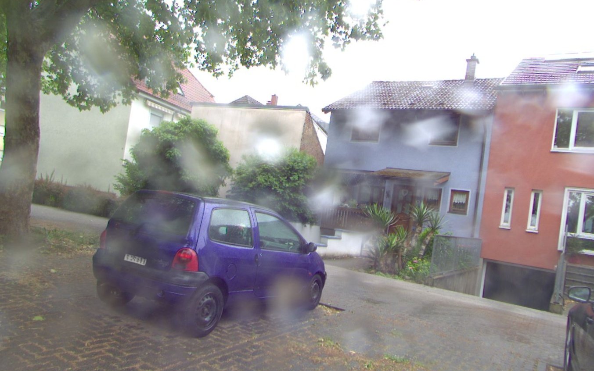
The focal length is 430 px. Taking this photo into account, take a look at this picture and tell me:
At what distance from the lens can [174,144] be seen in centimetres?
1762

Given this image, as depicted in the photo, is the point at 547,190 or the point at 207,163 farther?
the point at 207,163

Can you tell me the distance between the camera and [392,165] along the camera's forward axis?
58.9 ft

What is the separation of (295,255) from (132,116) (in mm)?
23433

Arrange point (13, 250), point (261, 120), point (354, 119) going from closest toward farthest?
1. point (13, 250)
2. point (354, 119)
3. point (261, 120)

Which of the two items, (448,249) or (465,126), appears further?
(465,126)

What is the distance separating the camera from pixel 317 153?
22969 mm

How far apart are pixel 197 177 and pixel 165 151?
160 centimetres

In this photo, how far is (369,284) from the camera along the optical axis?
9125 millimetres

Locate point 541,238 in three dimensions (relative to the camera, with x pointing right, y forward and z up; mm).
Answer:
(8446, 14637, -1761)

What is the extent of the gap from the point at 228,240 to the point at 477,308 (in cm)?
551

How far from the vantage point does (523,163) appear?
1529 cm

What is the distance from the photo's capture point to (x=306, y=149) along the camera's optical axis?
21778 millimetres

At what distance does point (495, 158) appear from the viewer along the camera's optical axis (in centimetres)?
1580

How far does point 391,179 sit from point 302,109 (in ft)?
23.9

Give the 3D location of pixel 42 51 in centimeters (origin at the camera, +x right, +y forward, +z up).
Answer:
(-467, 822, 236)

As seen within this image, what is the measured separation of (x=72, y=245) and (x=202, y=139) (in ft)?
33.1

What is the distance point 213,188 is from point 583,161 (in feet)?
45.7

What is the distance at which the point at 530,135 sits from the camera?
50.1 ft

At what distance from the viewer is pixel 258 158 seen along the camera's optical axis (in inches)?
744

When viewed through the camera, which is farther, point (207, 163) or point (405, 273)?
point (207, 163)

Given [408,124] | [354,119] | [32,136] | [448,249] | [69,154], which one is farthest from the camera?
[69,154]

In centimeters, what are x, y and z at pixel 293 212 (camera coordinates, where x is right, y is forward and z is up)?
(-11, 1745, -106)
